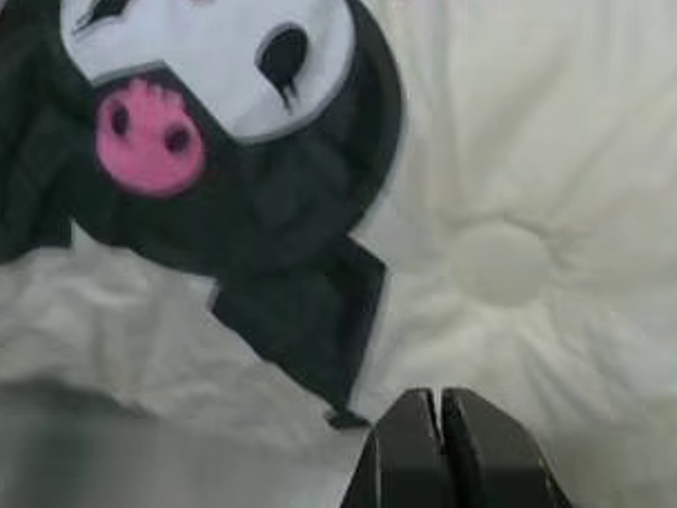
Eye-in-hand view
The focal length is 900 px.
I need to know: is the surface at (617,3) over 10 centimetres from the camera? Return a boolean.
True
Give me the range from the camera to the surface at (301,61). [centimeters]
31.7 centimetres or so.
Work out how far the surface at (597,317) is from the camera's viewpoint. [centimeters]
Around 32.3 centimetres.
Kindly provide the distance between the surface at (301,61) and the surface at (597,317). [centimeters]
Roughly 14.1 centimetres in a straight line.
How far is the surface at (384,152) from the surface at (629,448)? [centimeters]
Somewhere around 14.9 centimetres.
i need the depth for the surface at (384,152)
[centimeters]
About 31.4 centimetres from the camera.
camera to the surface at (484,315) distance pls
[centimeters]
The camera is 32.6 centimetres from the surface at (484,315).
